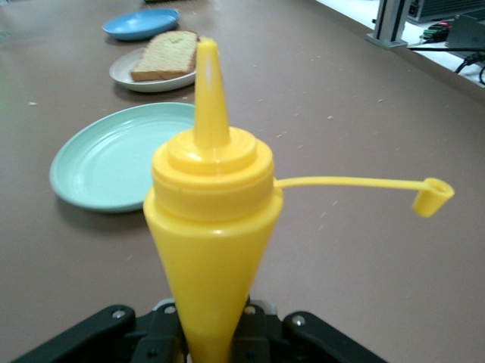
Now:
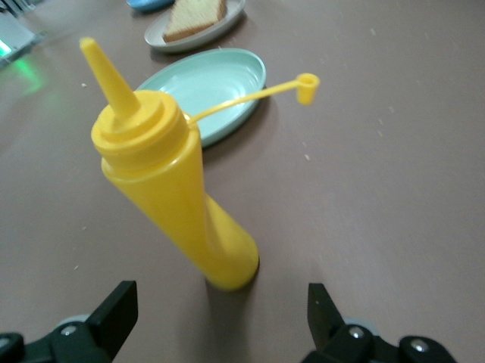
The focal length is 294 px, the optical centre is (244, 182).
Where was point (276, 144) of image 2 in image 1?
hidden
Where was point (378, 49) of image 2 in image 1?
[331, 137]
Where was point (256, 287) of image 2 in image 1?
out of view
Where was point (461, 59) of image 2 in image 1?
[399, 166]
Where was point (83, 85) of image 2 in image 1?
[33, 103]
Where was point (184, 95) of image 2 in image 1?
[135, 143]
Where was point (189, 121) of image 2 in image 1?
moved
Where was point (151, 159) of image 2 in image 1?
moved
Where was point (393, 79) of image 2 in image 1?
[339, 172]
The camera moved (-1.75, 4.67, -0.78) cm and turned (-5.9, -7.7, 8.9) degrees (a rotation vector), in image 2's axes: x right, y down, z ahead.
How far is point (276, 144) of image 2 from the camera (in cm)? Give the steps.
Same point in image 1: hidden, so can't triangulate
Depth by eye ≈ 29.9 cm
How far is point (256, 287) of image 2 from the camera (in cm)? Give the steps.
Same point in image 1: out of view, so can't triangulate
Depth by eye ≈ 21.3 cm
